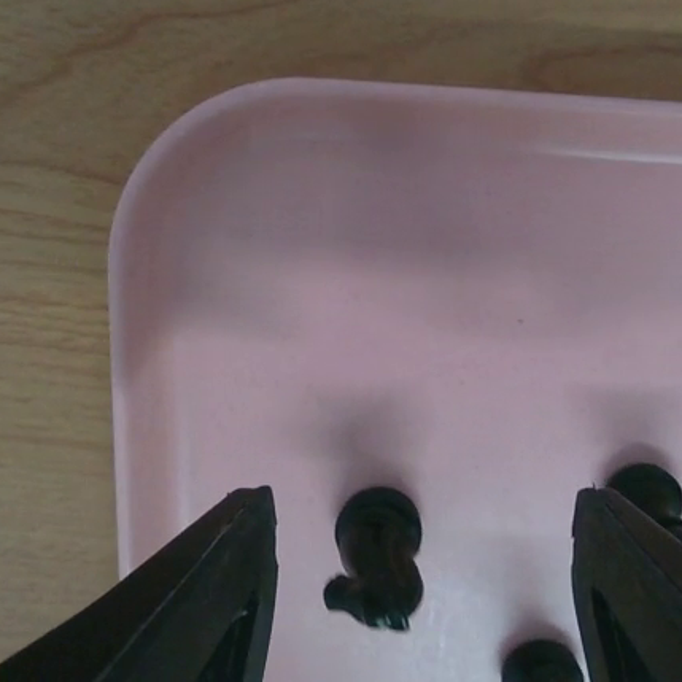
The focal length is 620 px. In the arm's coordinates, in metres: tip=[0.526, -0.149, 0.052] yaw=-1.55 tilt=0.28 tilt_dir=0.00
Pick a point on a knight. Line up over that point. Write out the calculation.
Knight: pixel (377, 557)
Spot straight below the gripper: (425, 448)
Offset right in the image ≈ -0.008 m
Offset up in the image ≈ -0.015 m
Image right, in the arm's axes = (cos(yaw), sin(yaw)) = (cos(-1.55), sin(-1.55)) = (0.021, -1.000)
Image up, in the arm's axes = (-sin(yaw), cos(yaw)) = (1.000, 0.021)
Move = offset right · image right + offset up · image up = -0.008 · (0.021, -1.000) + (-0.015) · (1.000, 0.021) = (-0.015, 0.008) m
Goal = tip + move = (0.526, -0.149) + (-0.015, 0.008) = (0.511, -0.141) m
Distance to move = √((-0.015)² + 0.008²) = 0.017 m
Lined up already (within 0.02 m)? 0.017 < 0.02, so yes
